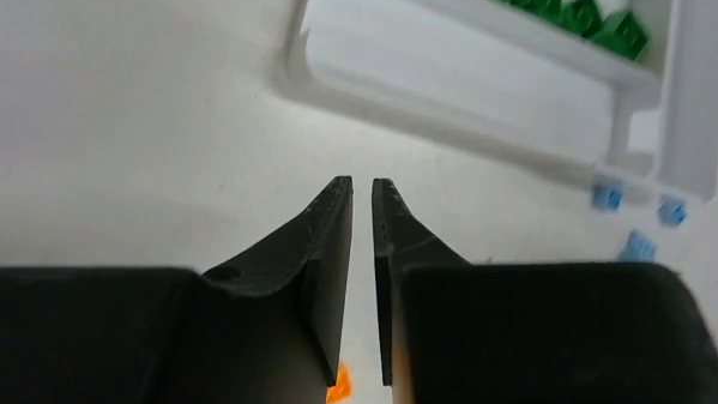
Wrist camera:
If you guide a person sharing the camera's view toward the green lego located at x=621, y=36 by clock directions, with 12 straight ahead, is it closer to 3 o'clock or 9 o'clock? -> 3 o'clock
If this photo were rotated 90 degrees clockwise, would the green lego located at x=621, y=36 be above or below the orange curved lego located at x=344, y=391? -> Below
